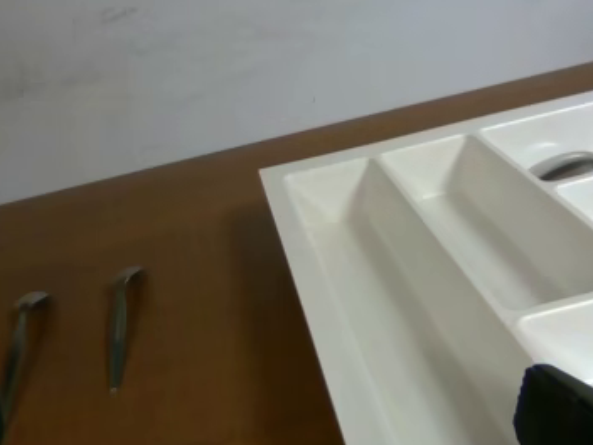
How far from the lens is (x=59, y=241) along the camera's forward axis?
498mm

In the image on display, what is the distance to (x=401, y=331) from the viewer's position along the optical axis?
351 millimetres

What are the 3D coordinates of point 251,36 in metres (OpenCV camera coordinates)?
(-0.048, -0.198, 0.573)

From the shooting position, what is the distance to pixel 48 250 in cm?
48.9

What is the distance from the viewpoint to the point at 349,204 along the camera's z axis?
1.494 ft

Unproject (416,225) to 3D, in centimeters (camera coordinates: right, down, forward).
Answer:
(7.8, 0.2, 36.5)

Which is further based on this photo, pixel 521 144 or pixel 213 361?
pixel 521 144

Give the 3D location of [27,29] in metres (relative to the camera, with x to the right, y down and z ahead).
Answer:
(-0.267, -0.191, 0.519)

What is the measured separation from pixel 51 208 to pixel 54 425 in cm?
30.2

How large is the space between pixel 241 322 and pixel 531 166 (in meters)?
0.278

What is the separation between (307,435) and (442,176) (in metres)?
0.256

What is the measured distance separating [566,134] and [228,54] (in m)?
0.335

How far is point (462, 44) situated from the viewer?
0.629m

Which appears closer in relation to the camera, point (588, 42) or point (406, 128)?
point (406, 128)

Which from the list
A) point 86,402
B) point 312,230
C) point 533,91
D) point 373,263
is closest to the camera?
point 86,402

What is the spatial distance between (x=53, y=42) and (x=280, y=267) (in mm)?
337

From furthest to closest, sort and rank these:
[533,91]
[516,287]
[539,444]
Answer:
1. [533,91]
2. [516,287]
3. [539,444]

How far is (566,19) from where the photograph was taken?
64.2 cm

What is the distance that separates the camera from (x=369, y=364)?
1.091 ft

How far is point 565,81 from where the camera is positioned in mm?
628

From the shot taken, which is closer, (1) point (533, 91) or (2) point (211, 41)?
(2) point (211, 41)

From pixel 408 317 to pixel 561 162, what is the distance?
0.703ft

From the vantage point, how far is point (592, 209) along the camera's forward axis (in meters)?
0.378
